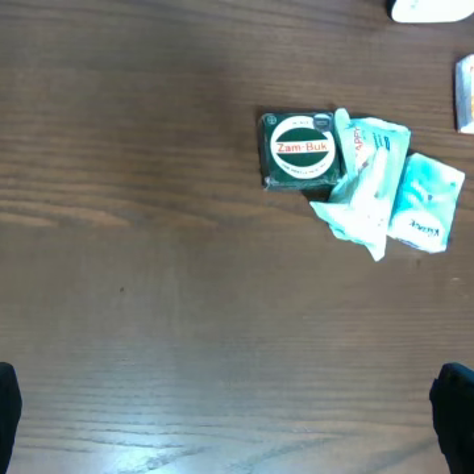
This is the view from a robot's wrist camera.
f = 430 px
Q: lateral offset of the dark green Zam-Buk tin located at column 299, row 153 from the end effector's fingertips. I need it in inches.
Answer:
Compared with the fingertips, the dark green Zam-Buk tin located at column 299, row 153 sits off to the side by 2.6 in right.
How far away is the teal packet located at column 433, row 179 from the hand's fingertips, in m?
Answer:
The Euclidean distance from the gripper fingertips to the teal packet located at column 433, row 179 is 0.336 m.
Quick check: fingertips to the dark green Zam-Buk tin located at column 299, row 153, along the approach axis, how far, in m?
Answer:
Moving straight along its axis, the tool tip reaches the level of the dark green Zam-Buk tin located at column 299, row 153 after 0.285 m.
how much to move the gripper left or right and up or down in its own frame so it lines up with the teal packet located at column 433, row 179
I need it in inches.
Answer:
The in-plane displacement from the gripper axis to the teal packet located at column 433, row 179 amounts to 7.2 in right and 1.7 in down.
